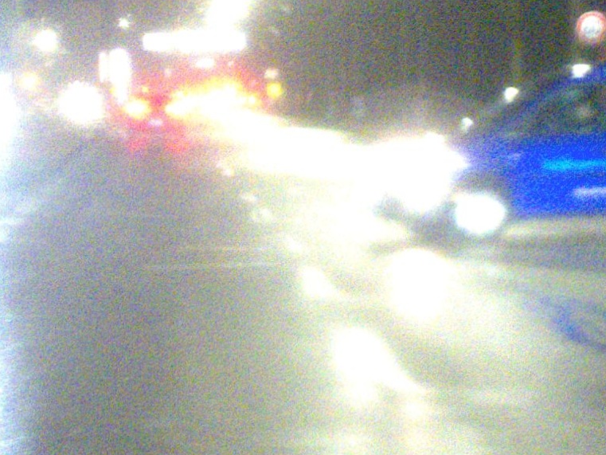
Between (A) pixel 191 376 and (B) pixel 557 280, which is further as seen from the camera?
(B) pixel 557 280

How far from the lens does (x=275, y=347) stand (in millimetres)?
17036

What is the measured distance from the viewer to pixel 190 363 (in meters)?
15.9

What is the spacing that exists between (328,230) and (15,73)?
1342cm

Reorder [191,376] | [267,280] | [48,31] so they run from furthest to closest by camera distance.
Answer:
[48,31] > [267,280] > [191,376]

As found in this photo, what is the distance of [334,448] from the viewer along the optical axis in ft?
39.9

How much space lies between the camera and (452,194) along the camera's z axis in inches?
1083

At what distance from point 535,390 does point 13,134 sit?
28.2m

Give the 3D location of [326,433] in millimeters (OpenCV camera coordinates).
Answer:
(111, 948, 12739)

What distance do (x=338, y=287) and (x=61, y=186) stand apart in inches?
843

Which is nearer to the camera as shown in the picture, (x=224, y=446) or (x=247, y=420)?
(x=224, y=446)

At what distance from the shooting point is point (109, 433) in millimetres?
12650

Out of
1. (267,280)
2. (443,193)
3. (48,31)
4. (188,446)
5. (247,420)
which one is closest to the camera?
(188,446)

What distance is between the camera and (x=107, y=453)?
11.8m

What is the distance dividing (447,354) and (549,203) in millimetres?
10882

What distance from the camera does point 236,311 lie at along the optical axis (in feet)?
63.1

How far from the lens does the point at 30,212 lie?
42142 millimetres

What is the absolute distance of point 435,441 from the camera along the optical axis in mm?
12462

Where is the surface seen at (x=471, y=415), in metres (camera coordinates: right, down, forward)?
(0.82, 0.91, 13.39)

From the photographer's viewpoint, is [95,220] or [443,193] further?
[95,220]

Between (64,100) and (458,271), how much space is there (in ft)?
66.8

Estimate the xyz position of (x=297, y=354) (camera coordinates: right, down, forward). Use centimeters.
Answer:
(-4, 74, 1621)

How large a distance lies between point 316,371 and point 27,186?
2736cm
